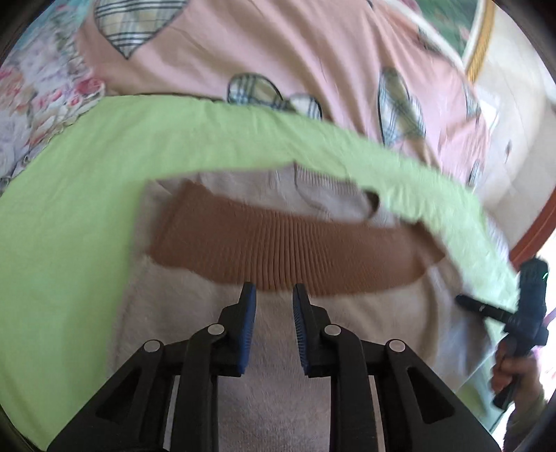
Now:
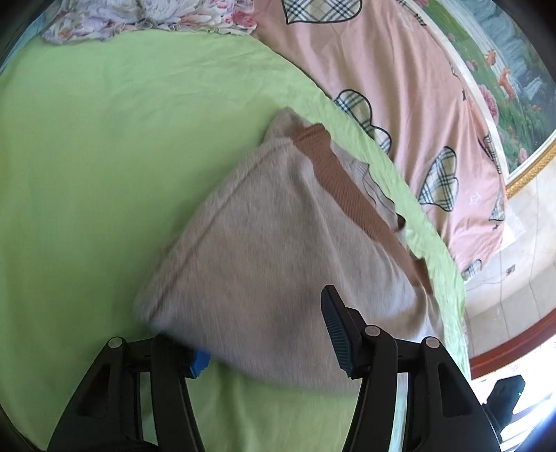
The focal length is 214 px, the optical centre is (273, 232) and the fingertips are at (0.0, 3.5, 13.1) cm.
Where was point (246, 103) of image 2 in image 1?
[104, 217]
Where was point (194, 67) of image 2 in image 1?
[47, 213]
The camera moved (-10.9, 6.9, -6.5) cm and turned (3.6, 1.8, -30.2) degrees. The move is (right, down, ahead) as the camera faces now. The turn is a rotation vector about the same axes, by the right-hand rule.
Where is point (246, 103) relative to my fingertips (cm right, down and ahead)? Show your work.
Match in image 1: (104, 217)
Lens distortion: too large to triangulate
Estimated depth: about 22.0 cm
Right of the camera: about -3.2 cm
Down from the camera: about -15.4 cm
From the fingertips = (right, down, depth) - fingertips = (-3.2, -15.4, 22.0) - (0.0, 3.5, 13.1) = (-3.2, -18.9, 8.9) cm
If I closed now, would that point be between the fingertips? no
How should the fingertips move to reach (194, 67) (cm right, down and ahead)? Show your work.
Match in image 1: (47, 213)
Lens distortion: too large to triangulate
Estimated depth: about 19.2 cm
Right of the camera: about -9.8 cm
Down from the camera: about -20.2 cm
From the fingertips = (right, down, depth) - fingertips = (-9.8, -20.2, 19.2) - (0.0, 3.5, 13.1) = (-9.8, -23.7, 6.1) cm
If I closed now, would that point be between the fingertips? no
